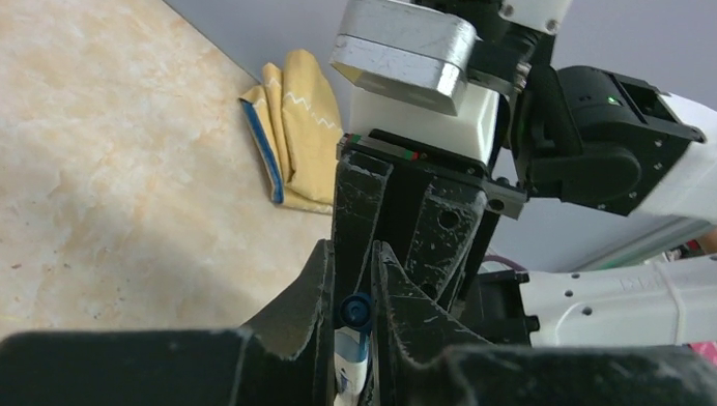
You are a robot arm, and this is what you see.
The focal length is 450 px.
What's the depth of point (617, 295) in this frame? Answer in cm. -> 34.6 cm.
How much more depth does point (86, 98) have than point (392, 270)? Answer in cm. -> 27.5 cm.
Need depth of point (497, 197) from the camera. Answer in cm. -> 17.5 cm.
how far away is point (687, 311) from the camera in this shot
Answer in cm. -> 32.4 cm.
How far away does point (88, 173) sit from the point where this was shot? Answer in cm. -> 35.3 cm.
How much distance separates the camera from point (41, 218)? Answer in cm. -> 31.1 cm.
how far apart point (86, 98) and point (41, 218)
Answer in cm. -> 12.9 cm.
